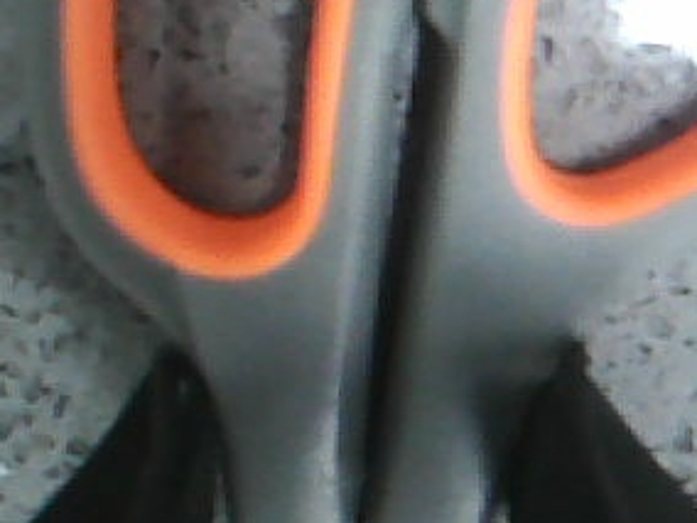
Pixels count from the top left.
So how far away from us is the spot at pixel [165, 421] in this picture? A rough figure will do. 10 centimetres.
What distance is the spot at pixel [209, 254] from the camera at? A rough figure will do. 11 centimetres.
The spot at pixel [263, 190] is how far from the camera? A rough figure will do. 12 centimetres.
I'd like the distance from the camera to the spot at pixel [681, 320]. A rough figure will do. 12 centimetres.
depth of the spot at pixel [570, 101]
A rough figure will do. 12 centimetres.
